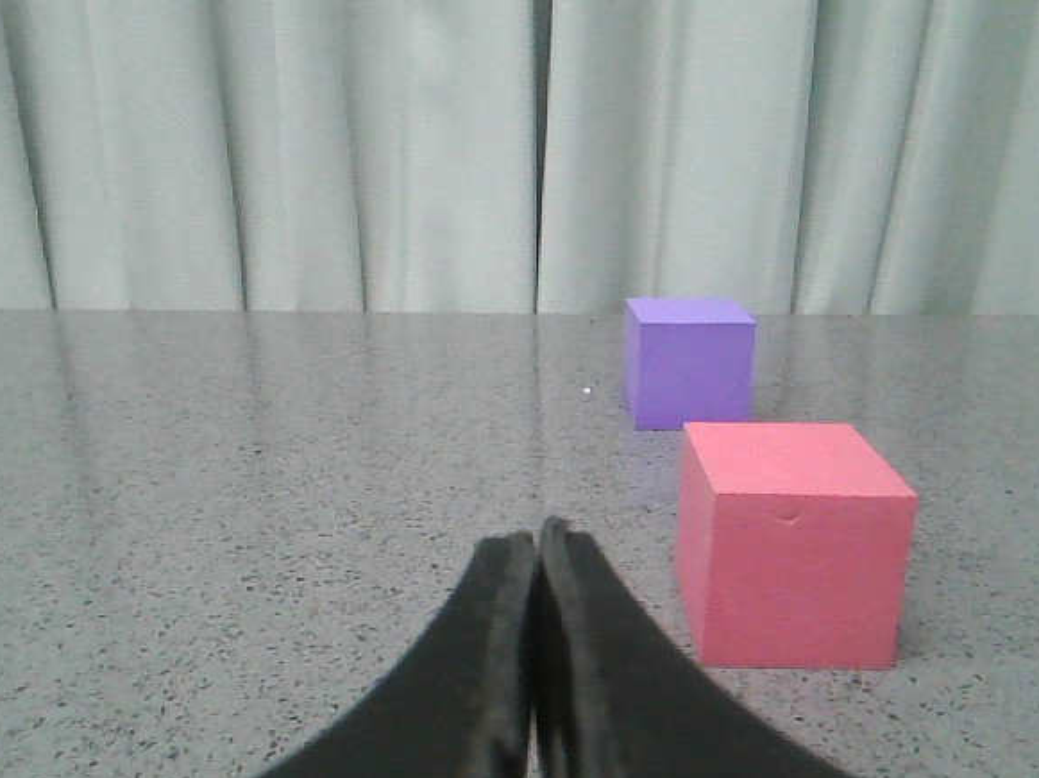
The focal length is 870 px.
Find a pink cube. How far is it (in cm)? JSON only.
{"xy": [796, 517], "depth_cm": 25.8}
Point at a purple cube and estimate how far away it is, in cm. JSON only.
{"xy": [689, 347], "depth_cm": 45.6}
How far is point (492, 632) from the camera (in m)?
0.091
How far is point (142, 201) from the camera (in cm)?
68.6
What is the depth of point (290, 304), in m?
0.727
